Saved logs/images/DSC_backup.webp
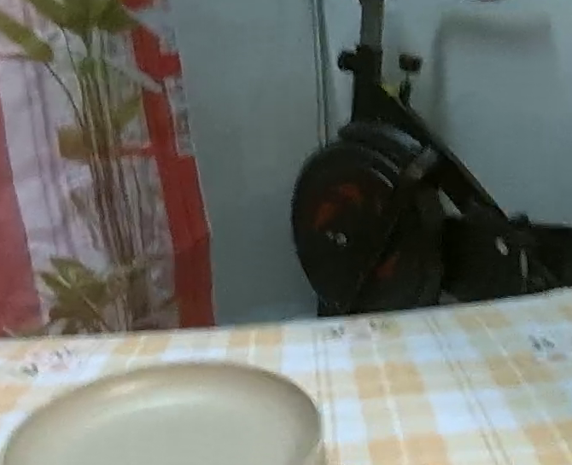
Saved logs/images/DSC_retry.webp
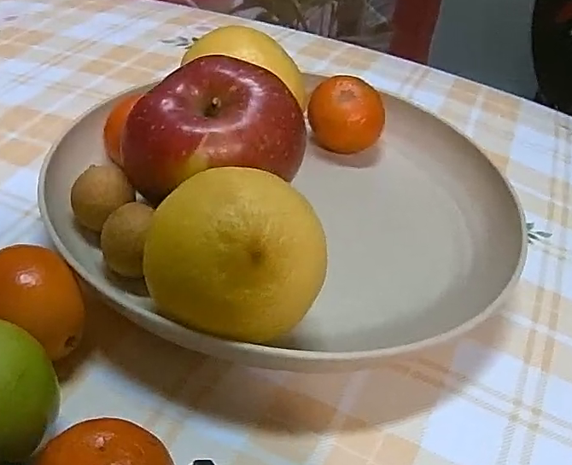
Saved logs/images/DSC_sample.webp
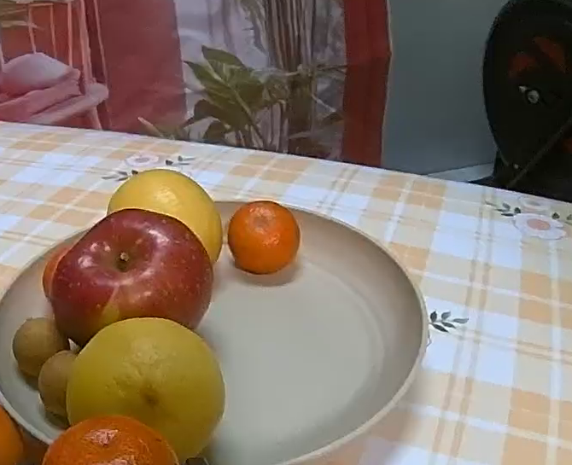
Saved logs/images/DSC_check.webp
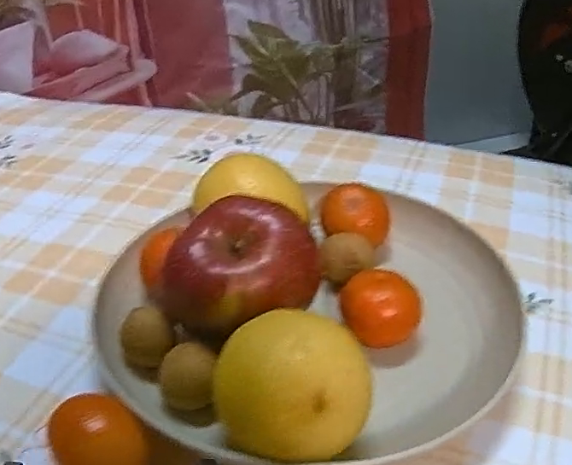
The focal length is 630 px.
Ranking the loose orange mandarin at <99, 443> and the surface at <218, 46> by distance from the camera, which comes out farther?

the surface at <218, 46>

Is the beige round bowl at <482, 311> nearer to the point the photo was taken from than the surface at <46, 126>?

yep

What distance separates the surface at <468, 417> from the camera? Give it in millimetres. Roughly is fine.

228 mm

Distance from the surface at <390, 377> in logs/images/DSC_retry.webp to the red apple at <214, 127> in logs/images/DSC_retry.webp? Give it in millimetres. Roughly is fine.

103 mm

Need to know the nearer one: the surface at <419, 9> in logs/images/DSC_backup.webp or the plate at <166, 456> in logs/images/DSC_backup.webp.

the plate at <166, 456> in logs/images/DSC_backup.webp

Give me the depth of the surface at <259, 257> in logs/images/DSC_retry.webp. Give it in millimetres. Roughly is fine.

173 mm

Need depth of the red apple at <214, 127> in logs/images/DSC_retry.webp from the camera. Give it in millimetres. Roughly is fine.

218 mm

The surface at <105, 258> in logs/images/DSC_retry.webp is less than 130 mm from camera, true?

nope

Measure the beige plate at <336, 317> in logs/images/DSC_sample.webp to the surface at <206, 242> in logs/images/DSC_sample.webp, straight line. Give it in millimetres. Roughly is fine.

72 mm

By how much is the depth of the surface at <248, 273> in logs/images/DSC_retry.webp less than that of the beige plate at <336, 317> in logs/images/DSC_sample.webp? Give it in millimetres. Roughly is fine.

134 mm

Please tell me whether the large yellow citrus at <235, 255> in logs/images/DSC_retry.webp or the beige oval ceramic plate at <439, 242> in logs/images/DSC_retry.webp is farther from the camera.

the beige oval ceramic plate

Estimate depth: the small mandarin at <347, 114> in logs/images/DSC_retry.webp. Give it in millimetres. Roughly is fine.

299 mm

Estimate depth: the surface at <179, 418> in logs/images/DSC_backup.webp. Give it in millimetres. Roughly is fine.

418 mm

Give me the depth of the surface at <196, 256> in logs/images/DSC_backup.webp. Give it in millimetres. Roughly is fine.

1203 mm

